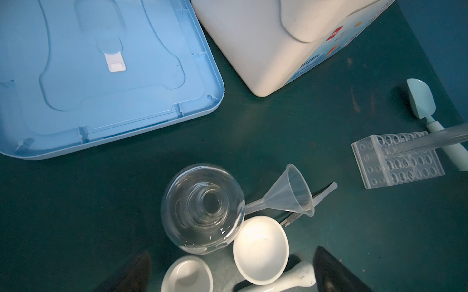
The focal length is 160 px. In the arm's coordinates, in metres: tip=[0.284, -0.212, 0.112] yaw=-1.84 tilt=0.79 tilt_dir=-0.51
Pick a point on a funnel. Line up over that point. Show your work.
Funnel: pixel (288, 196)
Where the gripper would land: (215, 238)
Gap right in the image ≈ 0.083 m
Gap up in the image ≈ 0.035 m
Image right, in the arm's axes = (cos(yaw), sin(yaw)) = (cos(-1.84), sin(-1.84)) = (-0.266, -0.964)
Image up, in the arm's axes = (-sin(yaw), cos(yaw)) = (0.964, -0.266)
Move = gap right × image right + gap up × image up = 0.083 × (-0.266, -0.964) + 0.035 × (0.964, -0.266) = (0.012, -0.089) m
New position = tip + move = (0.284, -0.212) + (0.012, -0.089) = (0.296, -0.301) m
Length of the move = √(0.012² + (-0.089)²) = 0.090 m
Lined up already (within 0.02 m)? 0.090 ≥ 0.02, so no
